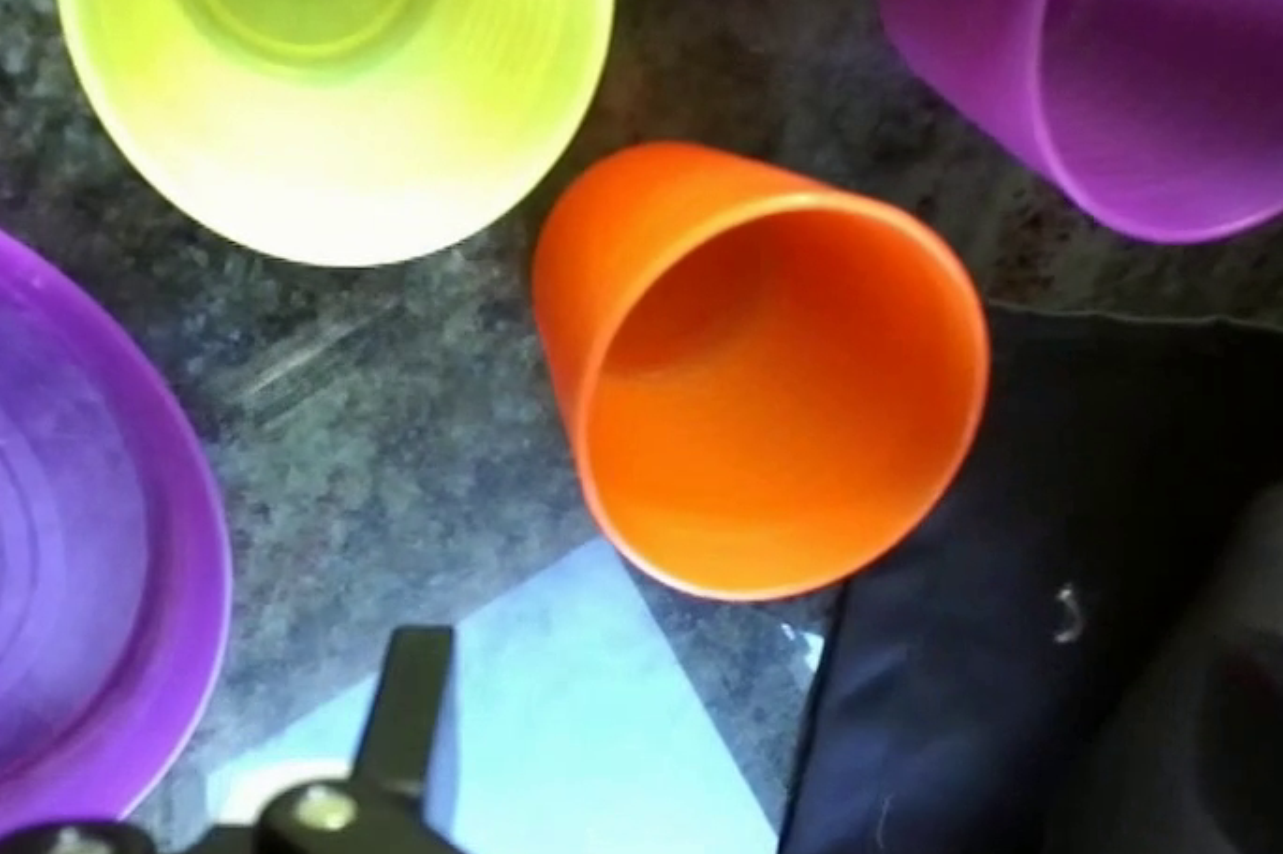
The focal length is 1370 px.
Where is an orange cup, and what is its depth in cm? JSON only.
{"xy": [768, 388], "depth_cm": 29.3}
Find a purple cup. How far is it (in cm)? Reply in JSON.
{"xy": [1210, 45], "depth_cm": 26.8}
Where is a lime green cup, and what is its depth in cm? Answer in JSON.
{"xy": [330, 45], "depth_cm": 27.1}
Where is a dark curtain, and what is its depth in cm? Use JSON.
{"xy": [1040, 662], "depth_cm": 39.7}
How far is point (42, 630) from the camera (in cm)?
31.5
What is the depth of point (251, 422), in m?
0.307
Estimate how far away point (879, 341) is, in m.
0.267
